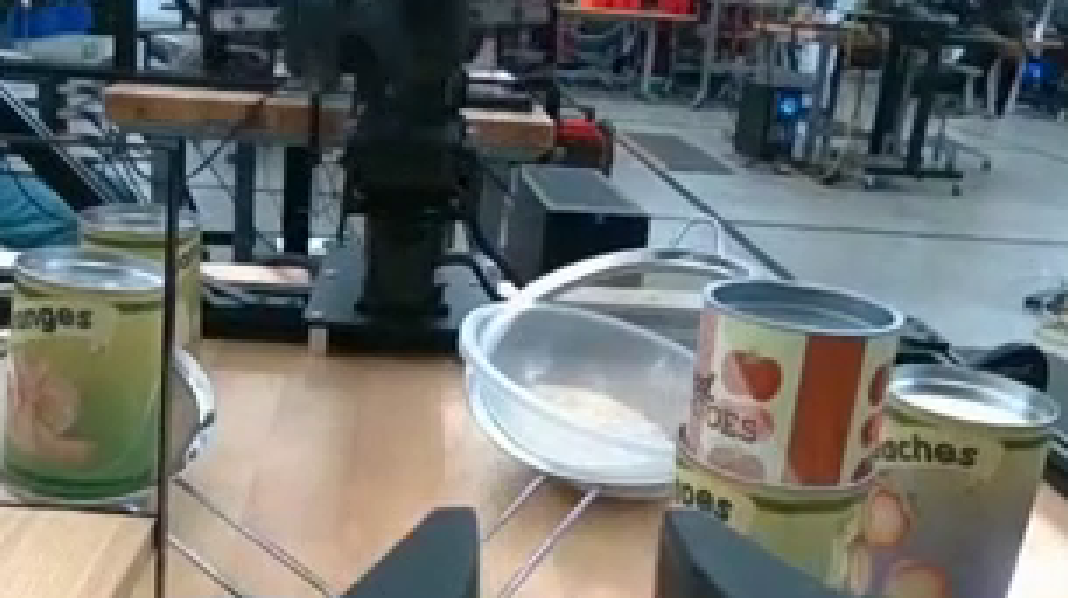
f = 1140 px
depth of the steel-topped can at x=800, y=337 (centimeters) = 35
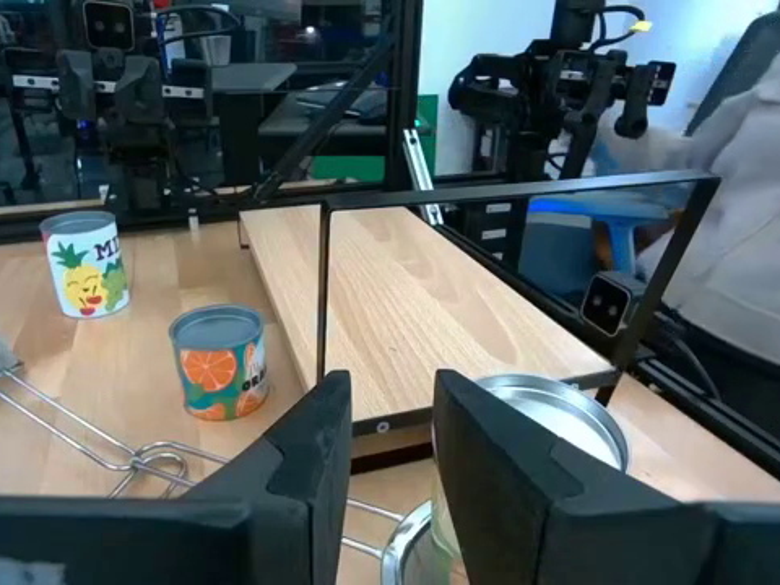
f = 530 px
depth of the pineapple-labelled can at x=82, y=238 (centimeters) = 46
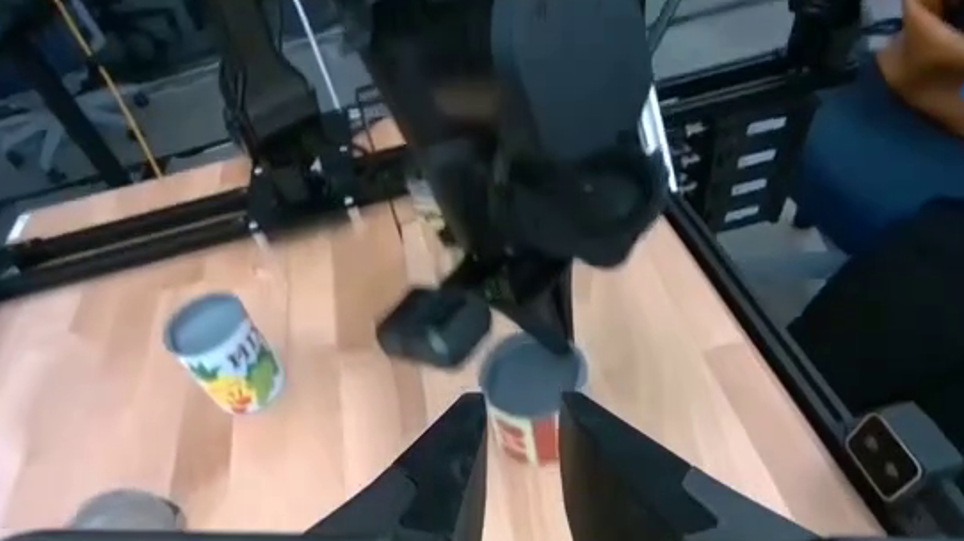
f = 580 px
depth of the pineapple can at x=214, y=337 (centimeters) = 44
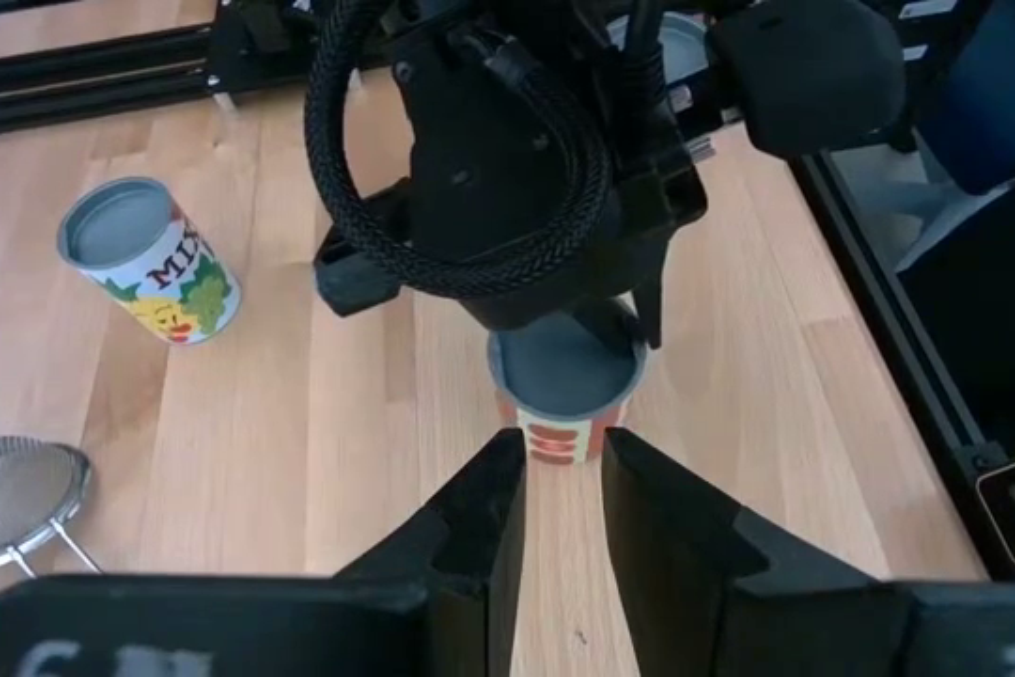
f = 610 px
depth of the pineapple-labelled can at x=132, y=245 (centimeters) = 33
